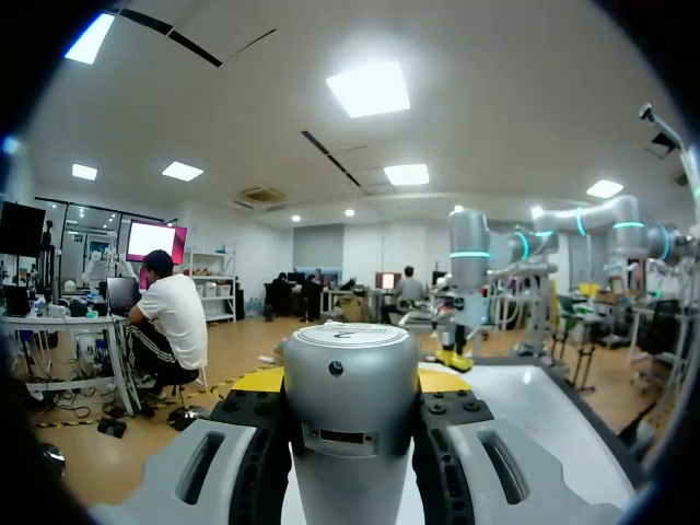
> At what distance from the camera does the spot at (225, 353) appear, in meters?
approx. 2.55 m
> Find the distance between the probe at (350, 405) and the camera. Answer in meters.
approx. 0.07 m
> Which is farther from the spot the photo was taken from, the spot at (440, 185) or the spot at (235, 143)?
the spot at (440, 185)
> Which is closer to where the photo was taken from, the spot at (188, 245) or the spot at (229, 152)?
the spot at (229, 152)
